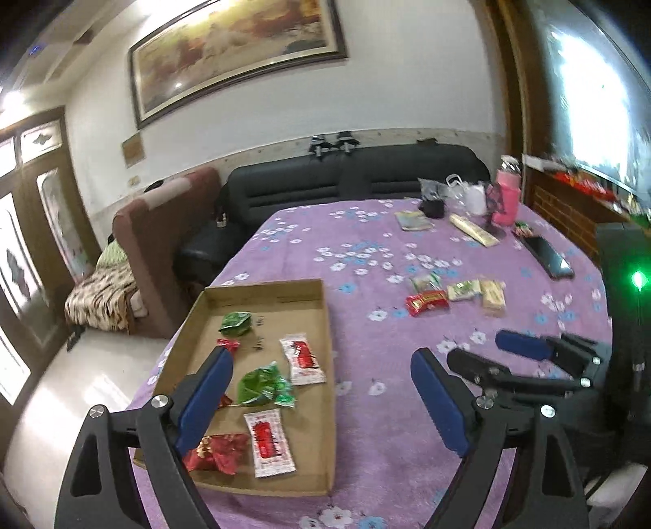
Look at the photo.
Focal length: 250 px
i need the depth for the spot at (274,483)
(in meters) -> 0.169
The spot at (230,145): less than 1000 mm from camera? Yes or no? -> No.
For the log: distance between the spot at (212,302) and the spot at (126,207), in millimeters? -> 1067
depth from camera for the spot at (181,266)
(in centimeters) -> 129.0
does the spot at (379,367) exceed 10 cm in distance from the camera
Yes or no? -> Yes.
